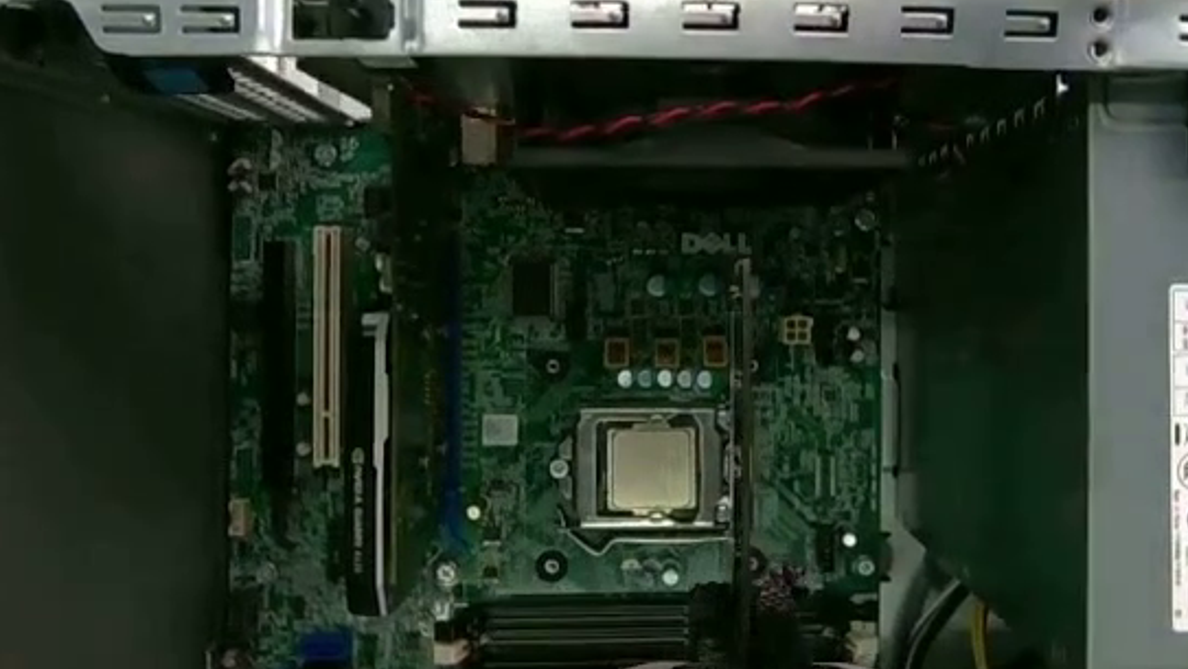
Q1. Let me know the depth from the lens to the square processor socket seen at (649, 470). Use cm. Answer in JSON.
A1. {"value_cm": 32.3}

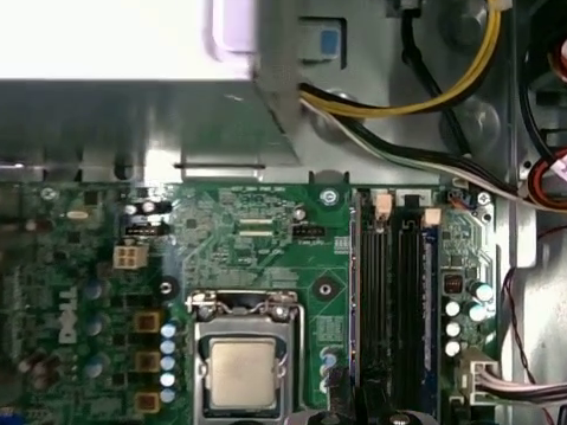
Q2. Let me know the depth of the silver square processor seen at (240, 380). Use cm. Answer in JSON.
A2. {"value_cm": 21.5}

